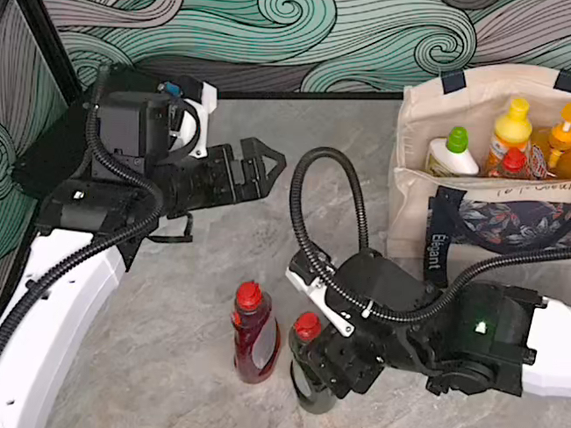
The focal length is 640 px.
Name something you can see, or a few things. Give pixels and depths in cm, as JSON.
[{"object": "red liquid bottle red cap", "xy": [257, 341], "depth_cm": 79.4}, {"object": "large orange dish soap bottle", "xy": [566, 153], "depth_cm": 92.6}, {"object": "yellow-green bottle red cap", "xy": [514, 166], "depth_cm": 89.1}]
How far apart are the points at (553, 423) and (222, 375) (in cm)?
45.4
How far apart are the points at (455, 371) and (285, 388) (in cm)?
44.5
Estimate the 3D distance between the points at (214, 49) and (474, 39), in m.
0.490
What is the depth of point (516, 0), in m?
1.129
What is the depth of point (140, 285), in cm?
97.8
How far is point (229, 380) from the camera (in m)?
0.880
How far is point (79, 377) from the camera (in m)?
0.886
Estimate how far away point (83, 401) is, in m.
0.866
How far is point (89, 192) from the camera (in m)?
0.542
